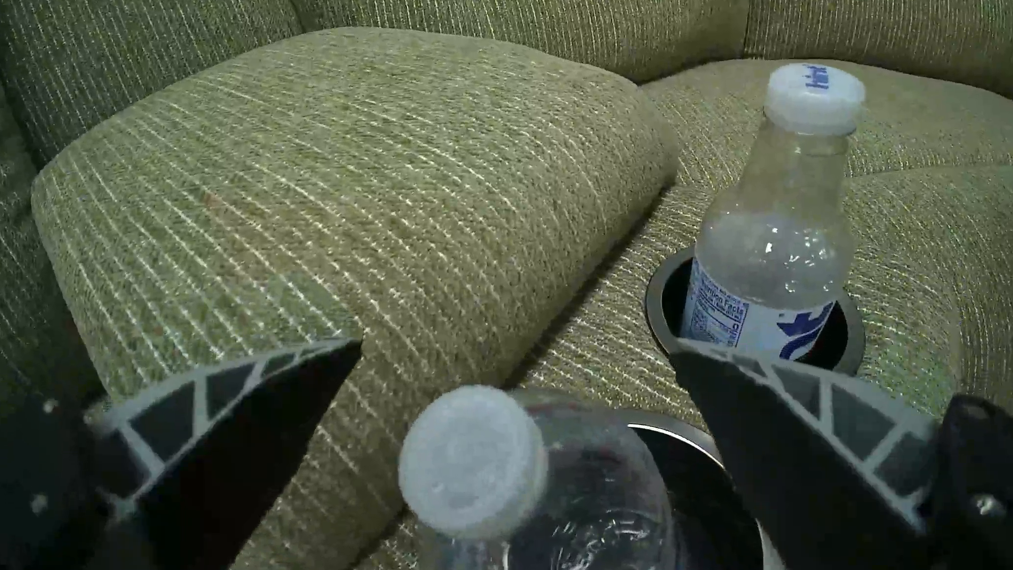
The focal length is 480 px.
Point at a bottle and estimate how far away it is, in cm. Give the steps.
Position in the image: (773, 254)
Edges: (718, 194), (845, 221)
Apparent size = sqrt((845 - 718)**2 + (221 - 194)**2) = 130 px
Actual size ~ 5.2 cm
Distance from the camera = focal length * actual size / apparent size = 480 * 5.2 / 130 = 19.2 cm
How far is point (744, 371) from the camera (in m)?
0.083
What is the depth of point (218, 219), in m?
0.179
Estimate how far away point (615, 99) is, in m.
0.269
